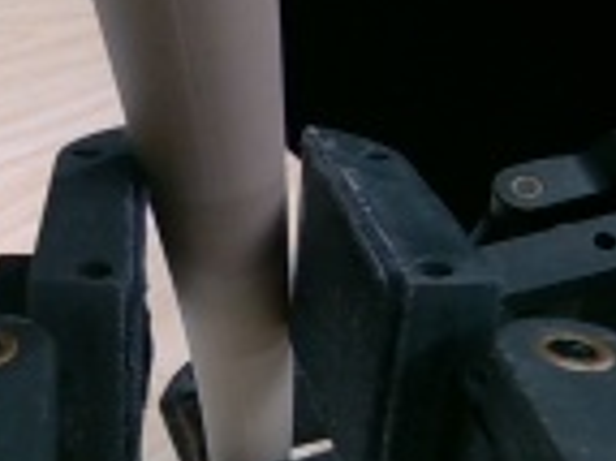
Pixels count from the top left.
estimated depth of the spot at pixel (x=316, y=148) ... 10.7 cm
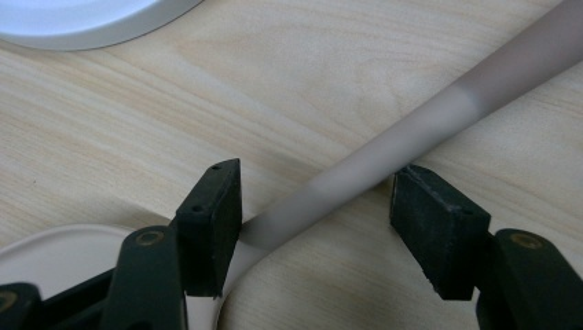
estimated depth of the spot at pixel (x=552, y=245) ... 6.1 cm
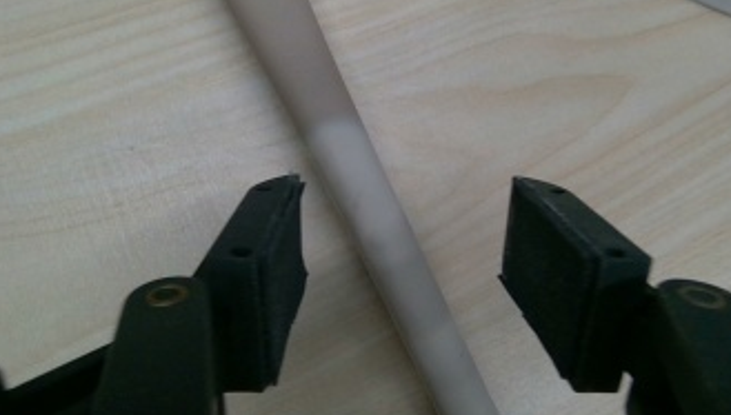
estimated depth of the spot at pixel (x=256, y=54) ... 13.2 cm
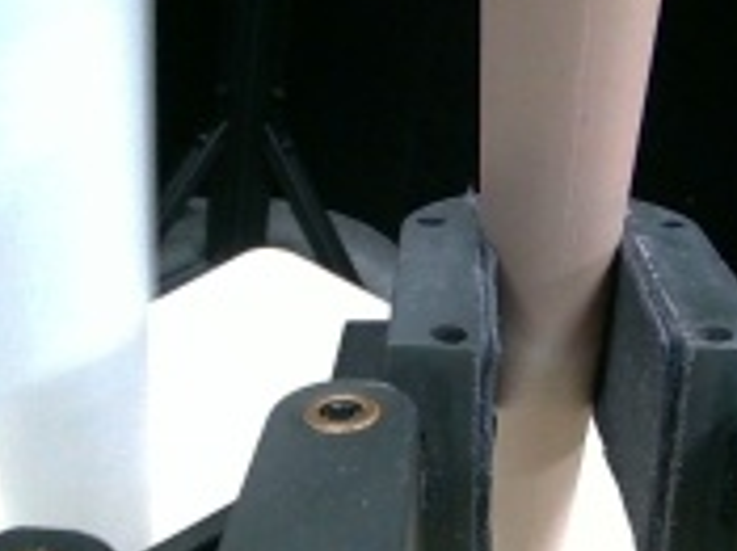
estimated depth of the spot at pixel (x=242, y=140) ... 153.7 cm
